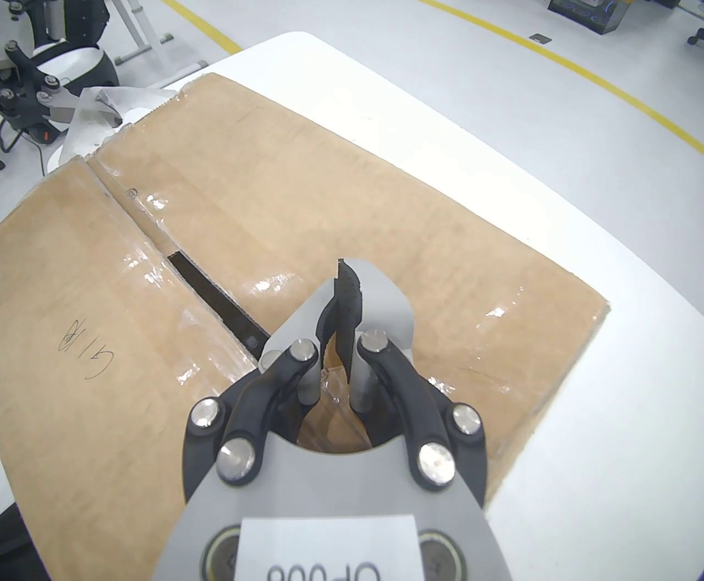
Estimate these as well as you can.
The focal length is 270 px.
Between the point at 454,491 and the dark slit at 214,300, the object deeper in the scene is the dark slit at 214,300.
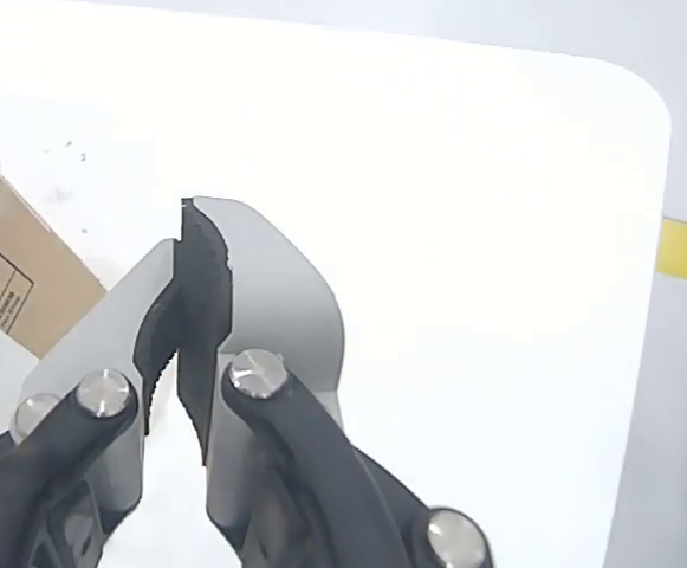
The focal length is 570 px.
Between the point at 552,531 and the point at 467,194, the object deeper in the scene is the point at 467,194.
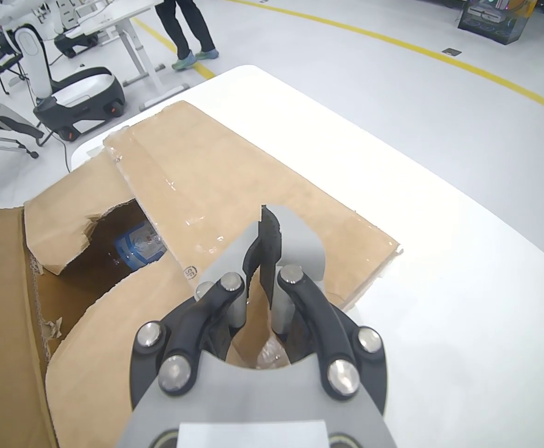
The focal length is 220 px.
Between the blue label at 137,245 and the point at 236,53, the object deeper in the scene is the point at 236,53.
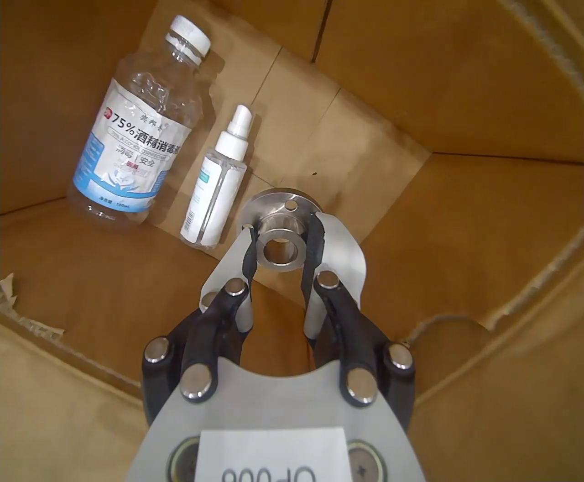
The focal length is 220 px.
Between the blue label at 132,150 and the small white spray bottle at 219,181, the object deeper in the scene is the small white spray bottle.
